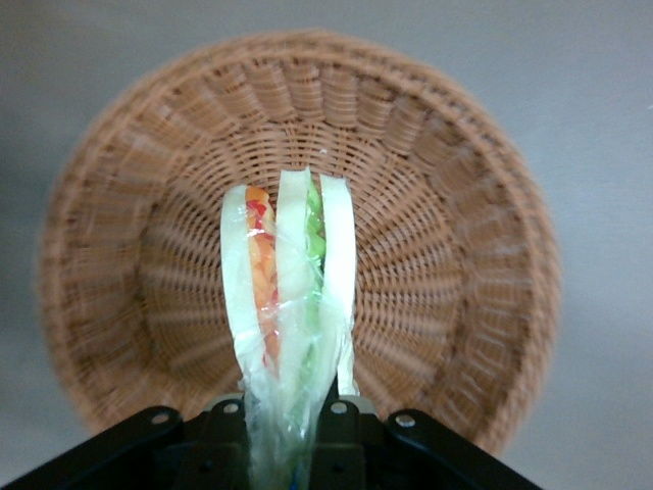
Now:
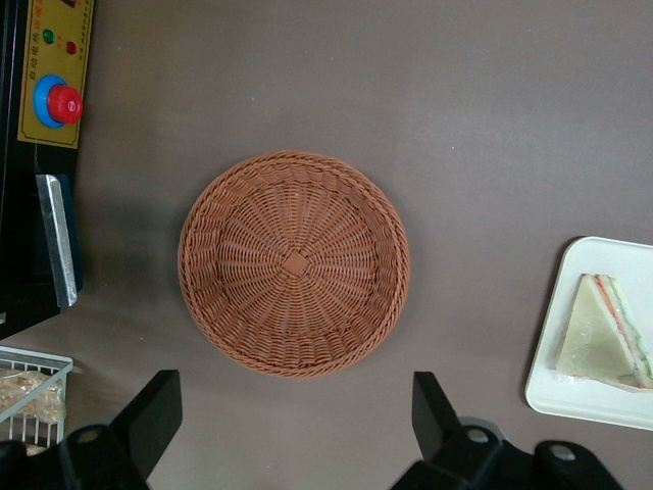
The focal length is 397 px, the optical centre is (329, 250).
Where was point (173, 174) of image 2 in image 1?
[72, 70]
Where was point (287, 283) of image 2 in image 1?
hidden
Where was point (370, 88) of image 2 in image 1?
out of view
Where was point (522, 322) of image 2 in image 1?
out of view
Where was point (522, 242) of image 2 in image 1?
out of view
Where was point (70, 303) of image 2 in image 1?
out of view
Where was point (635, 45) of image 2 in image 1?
out of view
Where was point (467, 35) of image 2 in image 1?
out of view
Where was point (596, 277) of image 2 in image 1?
out of view
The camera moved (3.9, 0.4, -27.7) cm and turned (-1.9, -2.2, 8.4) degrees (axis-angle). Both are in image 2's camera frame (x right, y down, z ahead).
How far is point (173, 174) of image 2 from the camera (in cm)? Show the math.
Same point in image 1: (72, 70)
Lens distortion: small
Without the rotation = (72, 70) rotated by (1.9, 2.2, -8.4) degrees = (66, 97)
Parallax in x = 66 − 173 = -107 px
Pixels from centre = 66 − 329 = -263 px
Depth = (focal length × move right − pixels from centre × move ahead) / parallax = (397 × 3.9 − (-263) × (-27.7)) / (-107) = (1548.3 − 7285.1) / (-107) = -5736.8 / (-107) = 53.6 cm
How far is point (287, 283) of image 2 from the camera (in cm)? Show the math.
Same point in image 1: hidden, so can't triangulate
Depth by eye ≈ 54.8 cm
